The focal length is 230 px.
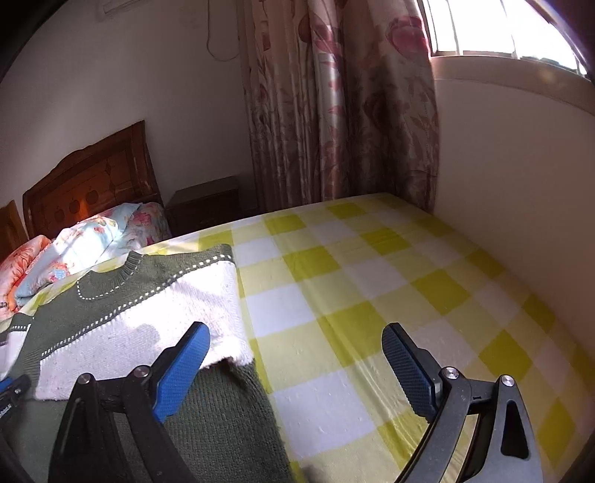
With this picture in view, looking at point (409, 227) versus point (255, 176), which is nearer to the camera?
point (409, 227)

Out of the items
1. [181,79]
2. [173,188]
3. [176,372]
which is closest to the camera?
[176,372]

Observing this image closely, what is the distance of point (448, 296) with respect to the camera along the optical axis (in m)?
0.201

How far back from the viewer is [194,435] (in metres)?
0.108

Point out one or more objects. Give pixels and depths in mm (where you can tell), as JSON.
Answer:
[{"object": "wall", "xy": [521, 186]}, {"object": "sweater", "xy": [123, 297], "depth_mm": 227}, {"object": "sheet", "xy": [372, 282], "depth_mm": 232}]

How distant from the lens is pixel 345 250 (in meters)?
0.286

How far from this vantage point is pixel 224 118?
129.7cm

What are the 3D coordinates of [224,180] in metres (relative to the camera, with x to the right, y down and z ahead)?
(-0.502, -0.544, 1.483)

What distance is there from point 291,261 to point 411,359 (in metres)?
0.213

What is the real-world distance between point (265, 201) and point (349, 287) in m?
1.181

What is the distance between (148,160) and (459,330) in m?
1.769

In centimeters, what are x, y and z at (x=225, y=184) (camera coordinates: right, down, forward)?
(-46.3, -48.3, 139.9)

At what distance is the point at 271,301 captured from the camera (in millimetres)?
224

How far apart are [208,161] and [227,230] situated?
1352 millimetres

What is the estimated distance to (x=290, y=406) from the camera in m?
0.137

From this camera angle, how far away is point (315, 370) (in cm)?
15.9

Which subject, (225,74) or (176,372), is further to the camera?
(225,74)

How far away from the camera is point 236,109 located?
4.205 feet
